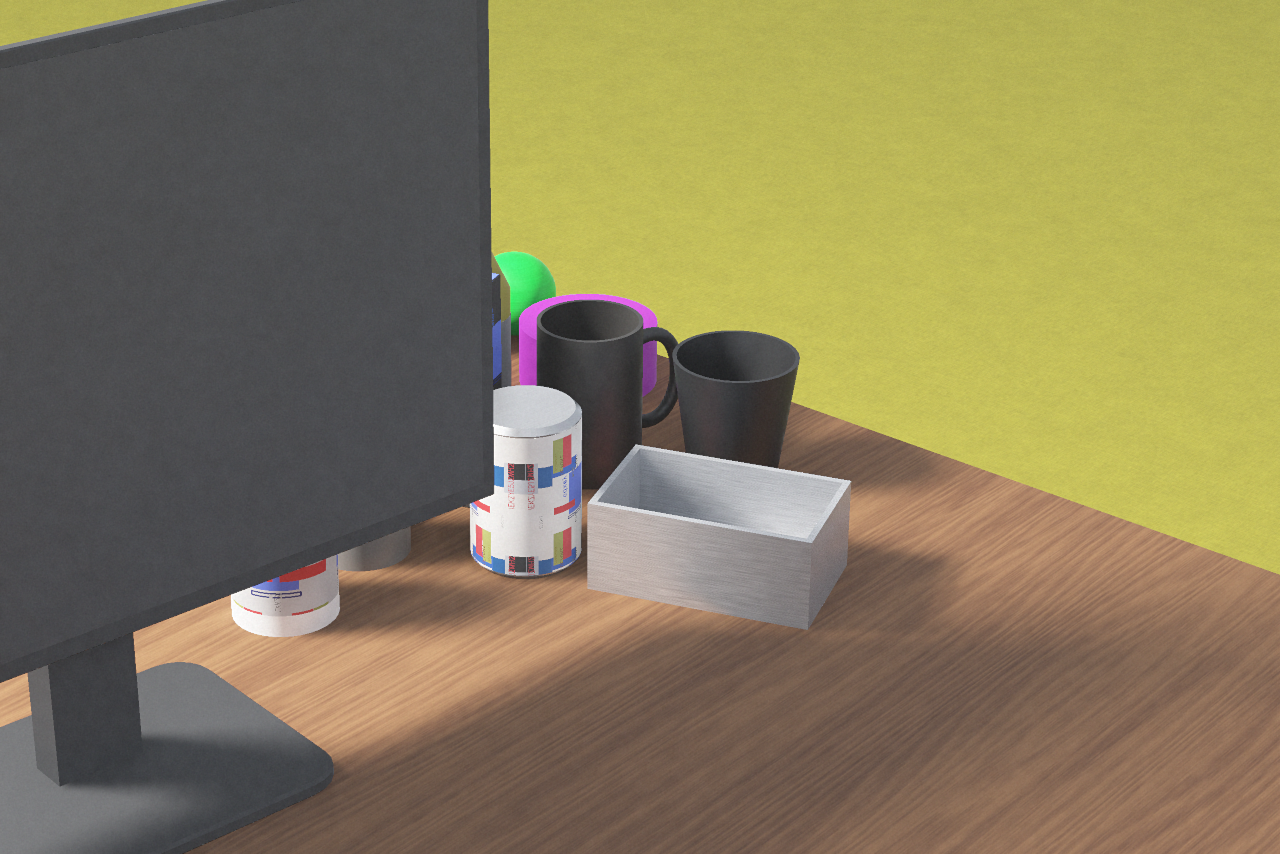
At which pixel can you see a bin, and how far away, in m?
(714,550), 1.712 m

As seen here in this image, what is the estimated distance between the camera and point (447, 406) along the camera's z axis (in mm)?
1614

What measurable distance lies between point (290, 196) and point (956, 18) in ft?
15.333

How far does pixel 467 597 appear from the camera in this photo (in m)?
1.745

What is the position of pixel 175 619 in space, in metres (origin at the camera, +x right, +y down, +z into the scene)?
(-0.296, 0.123, 1.715)

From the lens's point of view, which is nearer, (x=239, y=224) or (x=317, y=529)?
(x=239, y=224)

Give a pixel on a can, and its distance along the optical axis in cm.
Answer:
[531,486], 173.4 cm

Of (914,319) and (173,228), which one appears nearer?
(173,228)

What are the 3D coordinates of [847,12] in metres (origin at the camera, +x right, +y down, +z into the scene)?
(0.466, -0.930, 6.029)

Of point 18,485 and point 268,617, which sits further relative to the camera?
point 268,617

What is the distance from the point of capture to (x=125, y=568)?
1.490m

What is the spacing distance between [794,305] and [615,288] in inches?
12.17

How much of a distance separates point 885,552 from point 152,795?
0.542 m

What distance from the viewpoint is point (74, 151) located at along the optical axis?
1376mm

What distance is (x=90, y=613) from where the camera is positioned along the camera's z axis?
1484mm

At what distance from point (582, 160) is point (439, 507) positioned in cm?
355.5

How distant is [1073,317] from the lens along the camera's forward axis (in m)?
4.499

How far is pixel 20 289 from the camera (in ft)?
4.534

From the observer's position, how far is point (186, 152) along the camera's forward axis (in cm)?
142.3
